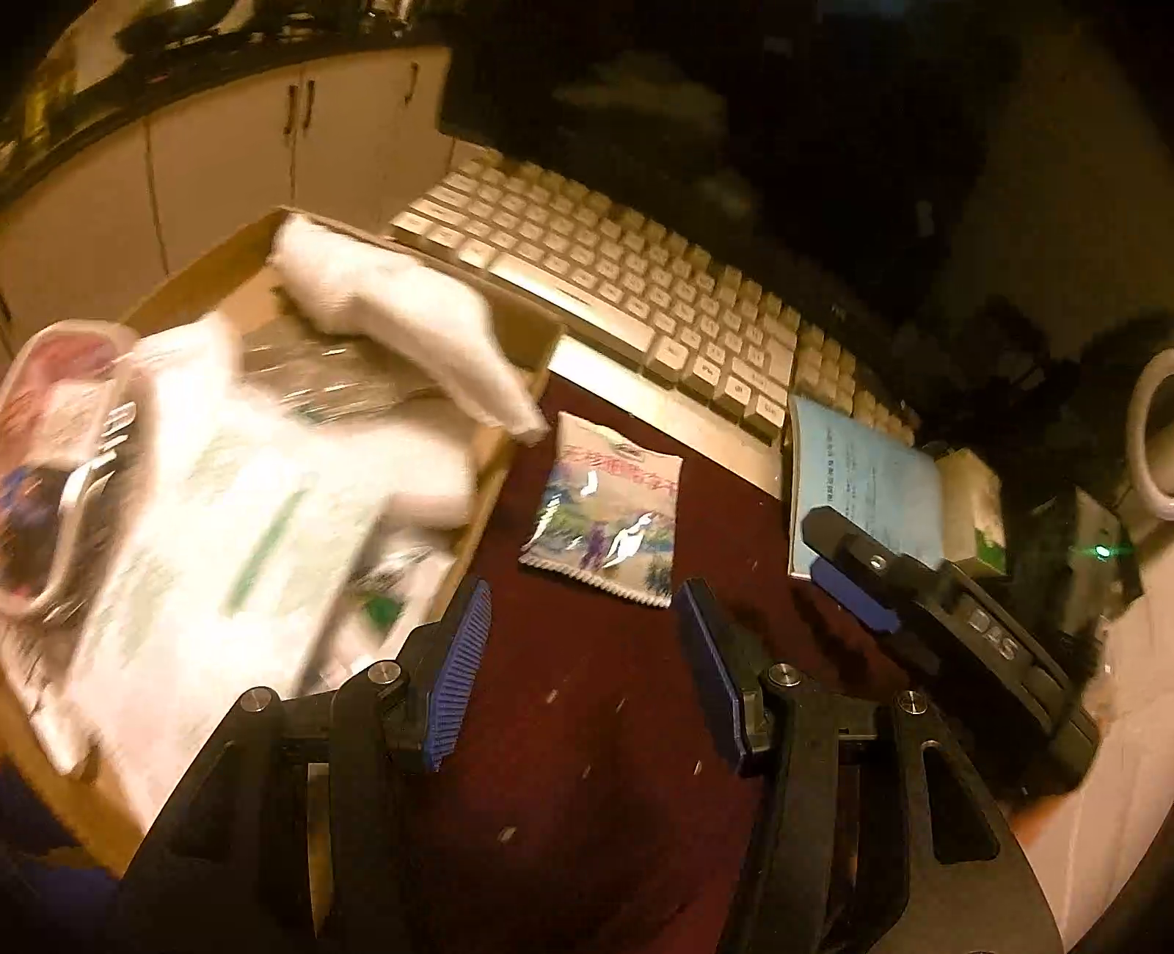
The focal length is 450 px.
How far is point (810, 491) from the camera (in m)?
0.249
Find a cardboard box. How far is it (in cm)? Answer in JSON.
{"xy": [507, 456], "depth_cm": 16.9}
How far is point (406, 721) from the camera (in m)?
0.067
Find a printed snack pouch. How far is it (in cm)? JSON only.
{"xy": [606, 511], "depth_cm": 20.7}
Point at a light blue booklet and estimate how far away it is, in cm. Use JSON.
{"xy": [859, 478], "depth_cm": 26.5}
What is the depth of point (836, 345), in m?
0.318
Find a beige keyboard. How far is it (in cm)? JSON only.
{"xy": [624, 272], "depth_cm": 27.3}
